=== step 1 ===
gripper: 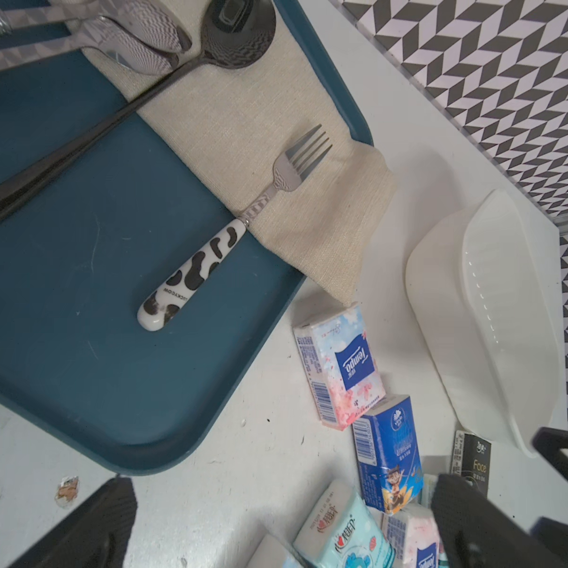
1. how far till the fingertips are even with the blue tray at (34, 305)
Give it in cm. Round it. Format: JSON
{"value_cm": 7}
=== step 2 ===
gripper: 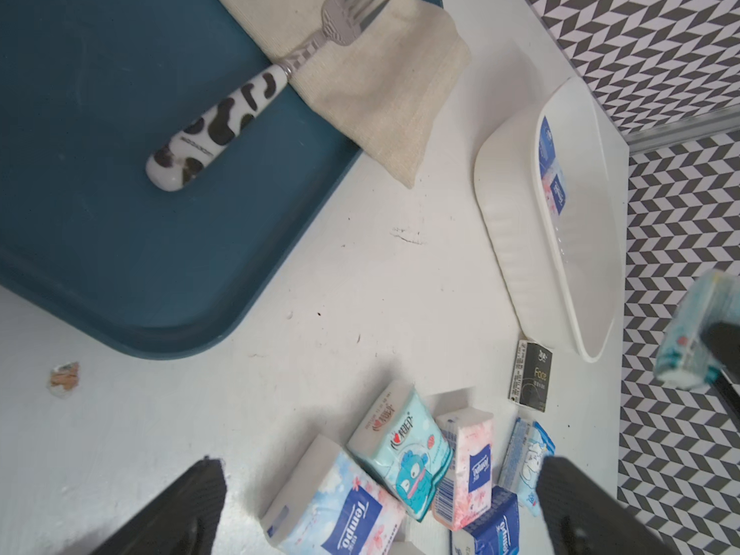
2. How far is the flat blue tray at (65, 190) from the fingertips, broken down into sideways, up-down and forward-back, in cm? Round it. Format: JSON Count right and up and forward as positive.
{"right_cm": -12, "up_cm": 6, "forward_cm": 7}
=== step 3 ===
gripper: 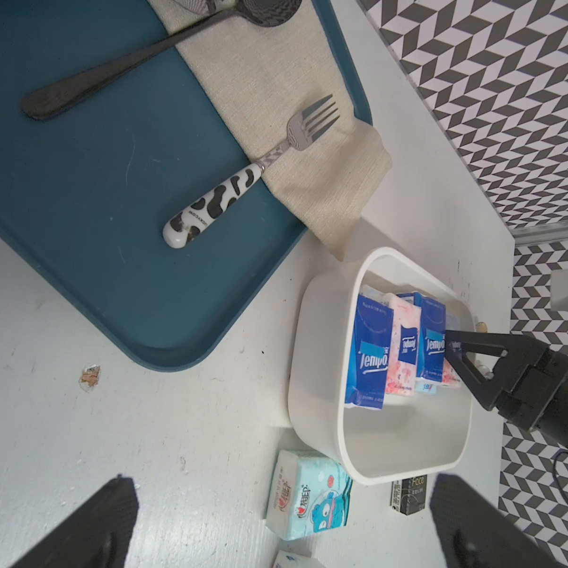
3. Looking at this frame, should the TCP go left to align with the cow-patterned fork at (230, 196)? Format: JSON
{"value": true}
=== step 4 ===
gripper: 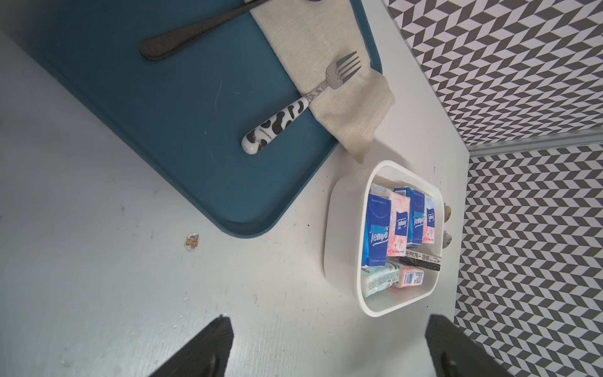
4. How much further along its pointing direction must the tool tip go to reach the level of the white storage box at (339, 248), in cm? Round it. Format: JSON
{"value_cm": 13}
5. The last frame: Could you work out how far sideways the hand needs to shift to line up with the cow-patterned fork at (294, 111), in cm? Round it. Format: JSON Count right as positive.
{"right_cm": -2}
